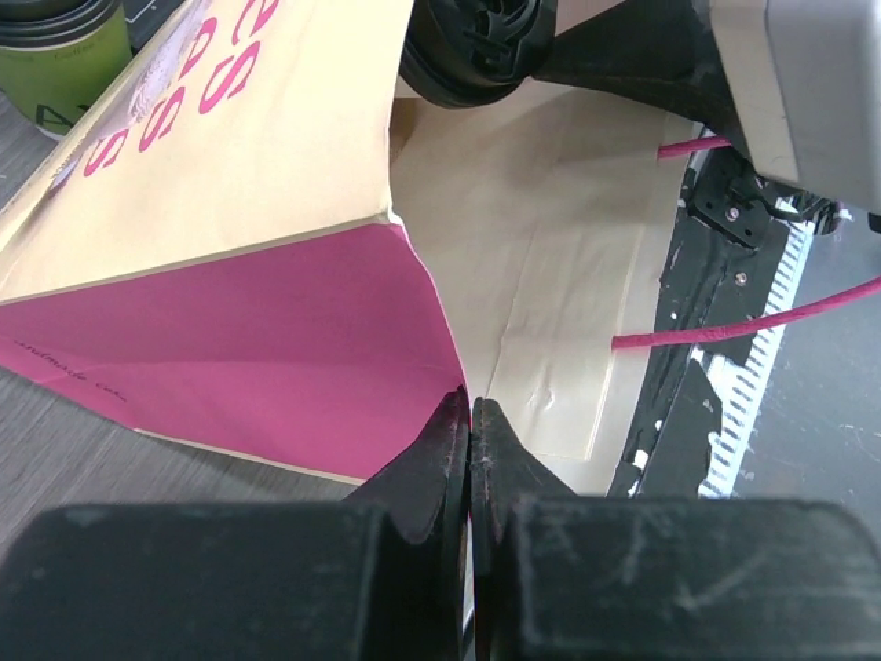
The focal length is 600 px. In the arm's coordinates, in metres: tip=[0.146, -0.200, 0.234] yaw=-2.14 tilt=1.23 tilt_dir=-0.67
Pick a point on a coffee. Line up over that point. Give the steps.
Coffee: at (50, 51)
Spot straight below the gripper: (369, 487)
Offset right in the image ≈ -0.172 m
Offset up in the image ≈ 0.187 m
Image right, in the arm's axes = (cos(yaw), sin(yaw)) = (cos(-2.14), sin(-2.14)) = (-0.539, -0.842)
Image up, in the arm's axes = (-sin(yaw), cos(yaw)) = (0.842, -0.539)
Move = offset right × image right + offset up × image up = -0.172 × (-0.539, -0.842) + 0.187 × (0.842, -0.539) = (0.250, 0.044) m
New position = tip + move = (0.146, -0.200) + (0.250, 0.044) = (0.396, -0.156) m
Length of the move = √(0.250² + 0.044²) = 0.254 m
Already lined up (within 0.02 m)? 0.254 ≥ 0.02, so no
